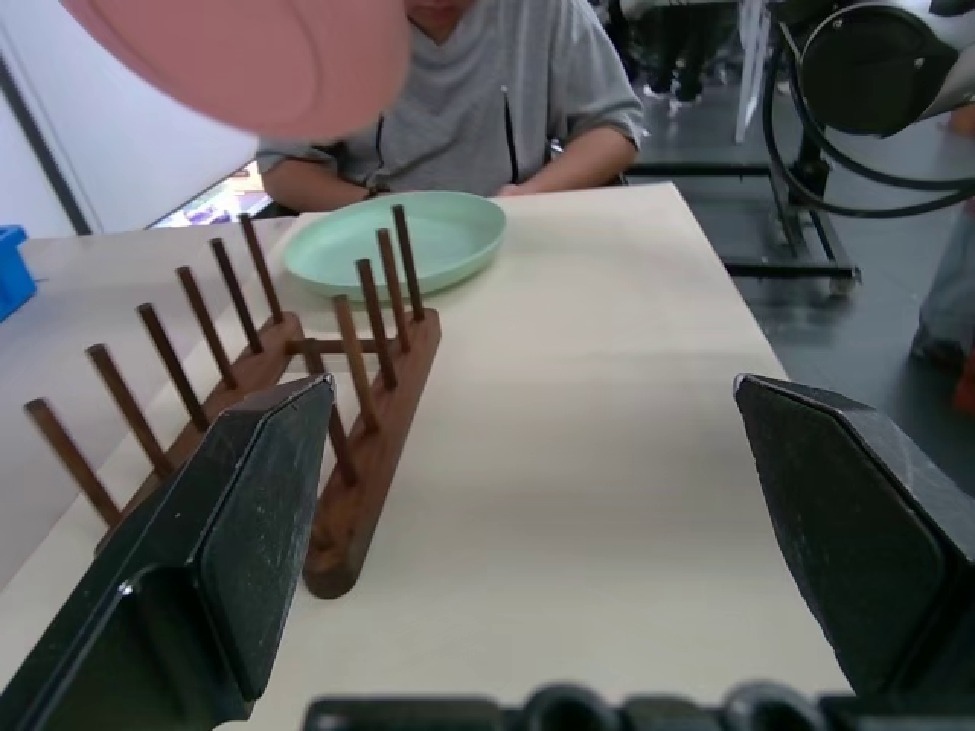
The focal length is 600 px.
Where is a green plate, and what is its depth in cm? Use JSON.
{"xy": [454, 227], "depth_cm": 56.9}
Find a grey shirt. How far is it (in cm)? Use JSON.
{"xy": [526, 75], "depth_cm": 90.3}
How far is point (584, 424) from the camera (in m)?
0.321
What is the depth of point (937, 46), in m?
0.254
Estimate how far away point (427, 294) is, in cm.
46.8
